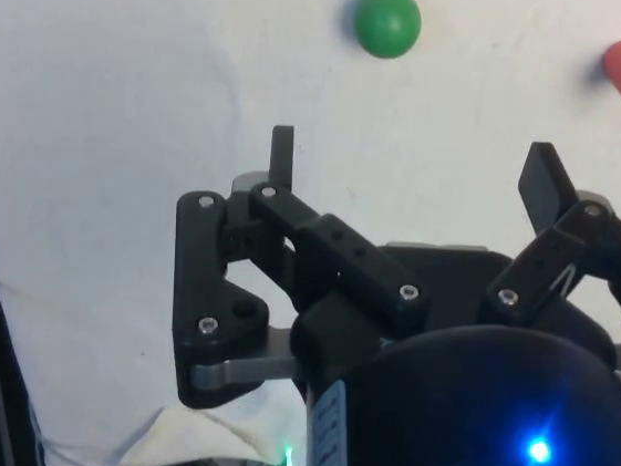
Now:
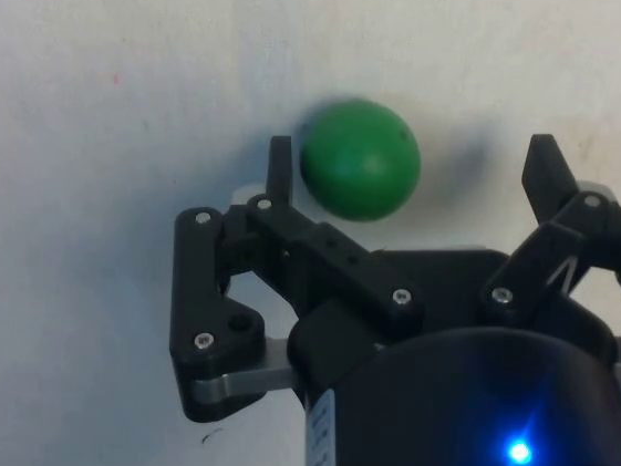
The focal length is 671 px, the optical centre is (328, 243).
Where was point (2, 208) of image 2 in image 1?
[173, 24]
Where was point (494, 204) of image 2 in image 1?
[462, 71]
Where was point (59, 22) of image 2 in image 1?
out of view
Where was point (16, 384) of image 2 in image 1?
[147, 149]
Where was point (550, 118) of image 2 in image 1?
[501, 19]
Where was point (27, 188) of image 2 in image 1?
[190, 13]
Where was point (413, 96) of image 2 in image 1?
out of view
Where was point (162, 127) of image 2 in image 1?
out of view
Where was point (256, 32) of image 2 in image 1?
out of view
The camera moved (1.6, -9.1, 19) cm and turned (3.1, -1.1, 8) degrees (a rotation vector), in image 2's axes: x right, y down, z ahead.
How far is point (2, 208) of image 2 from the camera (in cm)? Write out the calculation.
Same point in image 1: (173, 24)
Lens distortion: small
Corrected for the turn = (173, 24) rotated by (-3.1, 1.1, -8) degrees = (163, 86)
Disparity in x = 163 − 2 = 161 px
Pixels from centre = 163 − 328 = -165 px
Depth = (focal length × move right − pixels from centre × move ahead) / disparity = (671 × 1.6 − (-165) × 19) / 161 = (1073.6 − (-3135)) / 161 = 4208.6 / 161 = 26.1 cm
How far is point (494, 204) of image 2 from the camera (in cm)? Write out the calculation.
Same point in image 1: (462, 71)
Lens distortion: small
Corrected for the turn = (462, 71) rotated by (-3.1, 1.1, -8) degrees = (451, 91)
Disparity in y = 91 − 204 = -113 px
Pixels from centre = 91 − 243 = -152 px
Depth = (focal length × move down − pixels from centre × move ahead) / disparity = (671 × (-9.1) − (-152) × 19) / (-113) = (-6106.1 − (-2888)) / (-113) = -3218.1 / (-113) = 28.5 cm
